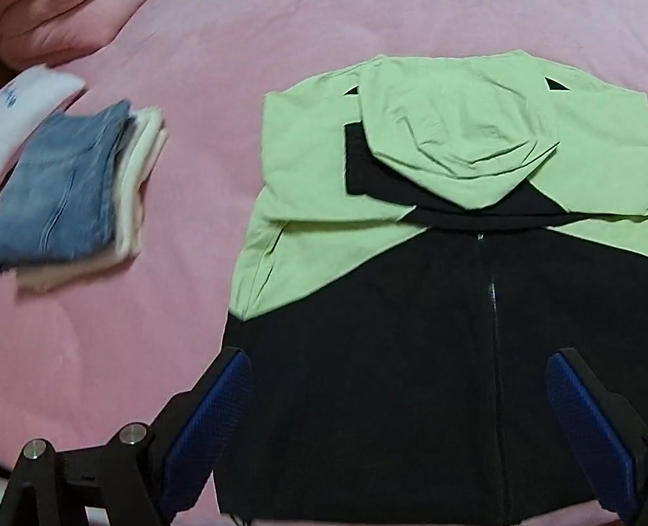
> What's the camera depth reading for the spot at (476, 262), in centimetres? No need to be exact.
36 cm
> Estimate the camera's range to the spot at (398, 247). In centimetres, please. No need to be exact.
40 cm
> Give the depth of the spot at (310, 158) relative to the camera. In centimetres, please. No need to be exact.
46 cm
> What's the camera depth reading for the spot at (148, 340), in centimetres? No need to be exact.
43 cm
